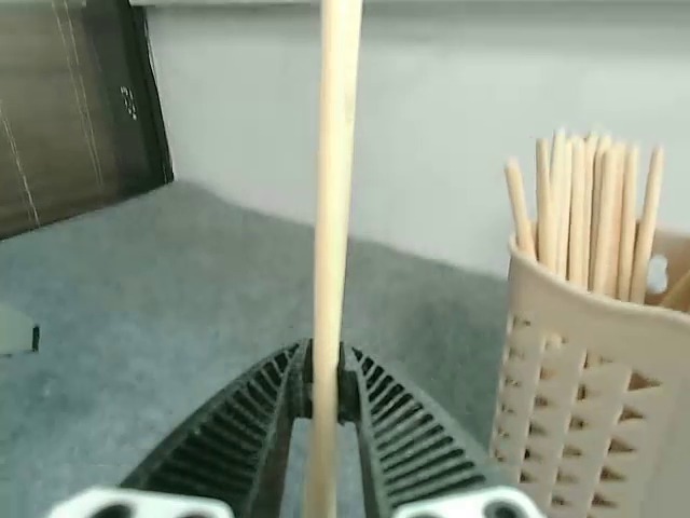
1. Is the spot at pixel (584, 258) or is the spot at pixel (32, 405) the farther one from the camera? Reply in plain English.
In terms of distance to the camera, between the spot at pixel (584, 258) and the spot at pixel (32, 405) the larger belongs to the spot at pixel (32, 405).
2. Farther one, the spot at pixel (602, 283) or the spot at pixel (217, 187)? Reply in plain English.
Comparing the spot at pixel (602, 283) with the spot at pixel (217, 187), the object at greater depth is the spot at pixel (217, 187).
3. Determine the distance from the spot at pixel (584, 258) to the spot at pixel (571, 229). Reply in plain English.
The real-world distance between the spot at pixel (584, 258) and the spot at pixel (571, 229) is approximately 1.5 centimeters.
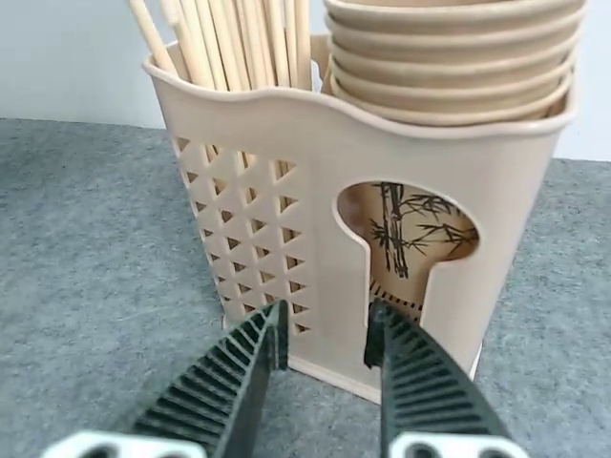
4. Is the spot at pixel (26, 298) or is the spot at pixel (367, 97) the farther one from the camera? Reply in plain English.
In terms of distance to the camera, between the spot at pixel (26, 298) and the spot at pixel (367, 97) the larger belongs to the spot at pixel (26, 298).
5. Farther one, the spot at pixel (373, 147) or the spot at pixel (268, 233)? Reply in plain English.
Comparing the spot at pixel (373, 147) with the spot at pixel (268, 233), the object at greater depth is the spot at pixel (268, 233).
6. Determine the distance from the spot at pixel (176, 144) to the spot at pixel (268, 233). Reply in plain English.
The real-world distance between the spot at pixel (176, 144) and the spot at pixel (268, 233) is approximately 5.2 centimeters.
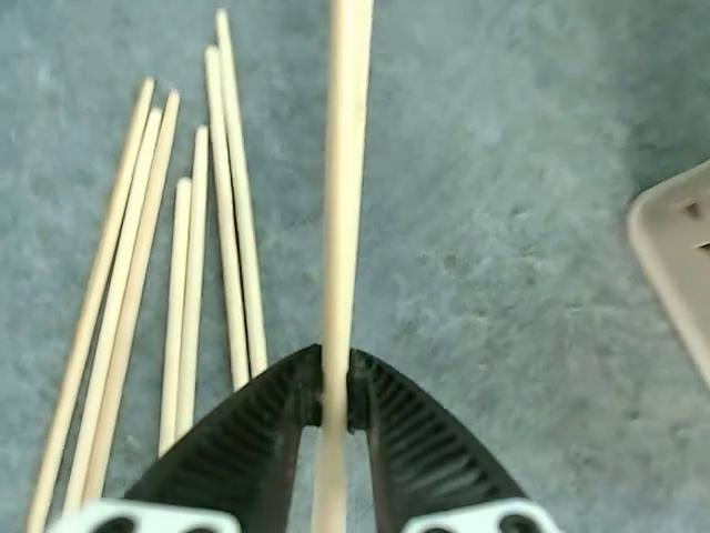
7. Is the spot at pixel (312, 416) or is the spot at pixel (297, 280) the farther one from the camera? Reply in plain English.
In terms of distance to the camera, between the spot at pixel (312, 416) and the spot at pixel (297, 280) the larger belongs to the spot at pixel (297, 280).
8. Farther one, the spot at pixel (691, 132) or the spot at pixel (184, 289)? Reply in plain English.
Comparing the spot at pixel (691, 132) with the spot at pixel (184, 289), the object at greater depth is the spot at pixel (691, 132).
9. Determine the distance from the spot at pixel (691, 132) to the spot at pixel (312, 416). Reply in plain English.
The real-world distance between the spot at pixel (691, 132) and the spot at pixel (312, 416) is approximately 20.6 centimeters.
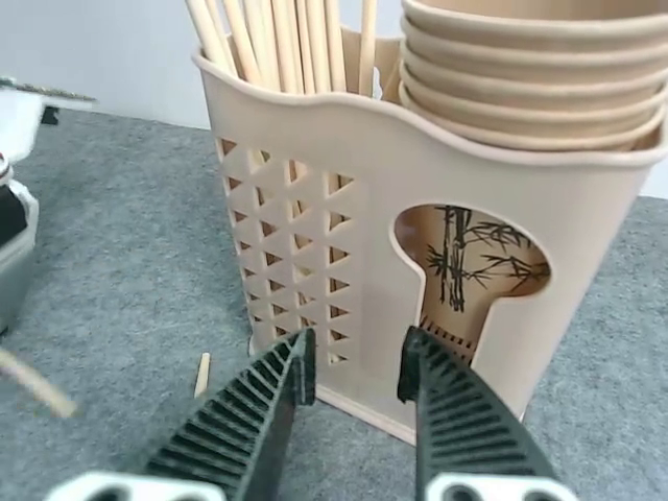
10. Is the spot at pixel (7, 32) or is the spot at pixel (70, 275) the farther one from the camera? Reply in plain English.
In terms of distance to the camera, between the spot at pixel (7, 32) and the spot at pixel (70, 275) the larger belongs to the spot at pixel (7, 32).
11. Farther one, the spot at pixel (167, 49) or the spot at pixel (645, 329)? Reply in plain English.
Comparing the spot at pixel (167, 49) with the spot at pixel (645, 329), the object at greater depth is the spot at pixel (167, 49).
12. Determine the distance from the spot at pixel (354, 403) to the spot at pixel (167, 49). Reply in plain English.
The real-world distance between the spot at pixel (354, 403) and the spot at pixel (167, 49) is approximately 38.1 centimeters.
